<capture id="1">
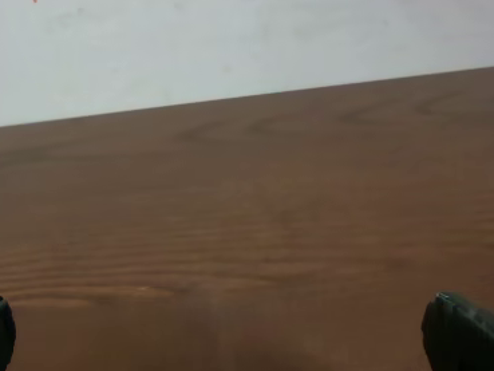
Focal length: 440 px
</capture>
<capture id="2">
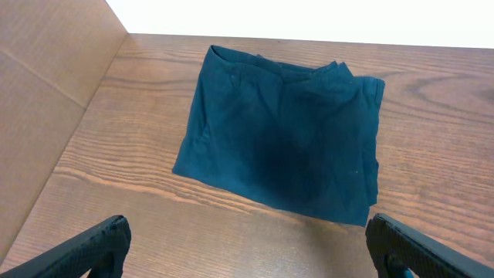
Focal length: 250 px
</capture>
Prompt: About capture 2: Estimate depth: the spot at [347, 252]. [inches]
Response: Around 13.1 inches.

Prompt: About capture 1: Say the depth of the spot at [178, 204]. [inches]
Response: Around 16.4 inches.

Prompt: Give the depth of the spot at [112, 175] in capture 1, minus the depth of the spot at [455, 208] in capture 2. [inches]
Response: 5.4 inches.

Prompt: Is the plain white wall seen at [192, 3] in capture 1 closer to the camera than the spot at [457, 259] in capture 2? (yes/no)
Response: No.

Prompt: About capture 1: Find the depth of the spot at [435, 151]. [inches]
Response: Around 18.0 inches.

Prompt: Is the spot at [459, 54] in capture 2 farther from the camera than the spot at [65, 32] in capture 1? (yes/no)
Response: No.

